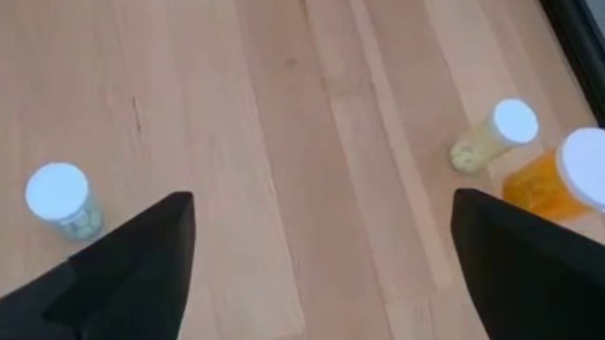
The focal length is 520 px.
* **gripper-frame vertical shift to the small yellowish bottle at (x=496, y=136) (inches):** down: 2.1
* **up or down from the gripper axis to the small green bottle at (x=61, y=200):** down
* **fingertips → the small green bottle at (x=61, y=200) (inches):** 6.5
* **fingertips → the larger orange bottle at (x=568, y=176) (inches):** 8.7
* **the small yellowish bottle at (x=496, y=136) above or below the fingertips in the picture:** above
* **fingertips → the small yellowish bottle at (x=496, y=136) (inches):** 8.5
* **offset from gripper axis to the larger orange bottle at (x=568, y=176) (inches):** right: 5.6 and down: 2.6
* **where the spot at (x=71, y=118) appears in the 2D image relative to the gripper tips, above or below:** above
